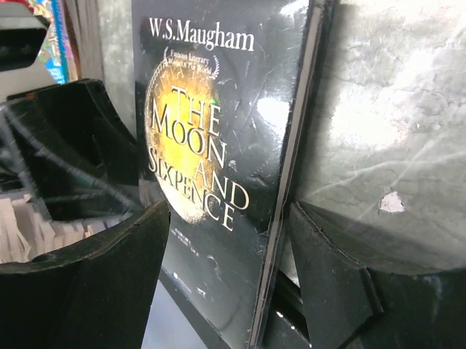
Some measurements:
- Is the gap between the fingertips and the book near (223, 67) smaller than 1 inch? Answer yes or no.
= no
